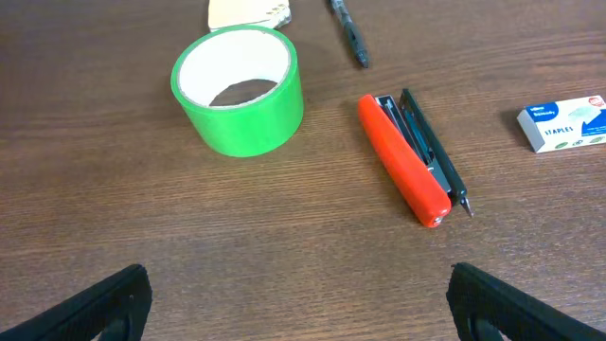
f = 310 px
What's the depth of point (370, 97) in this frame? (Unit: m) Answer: Around 0.225 m.
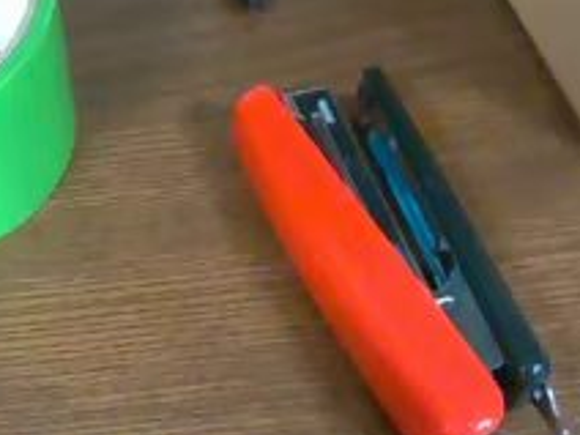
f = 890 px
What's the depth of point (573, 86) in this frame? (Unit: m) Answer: Around 0.263 m.
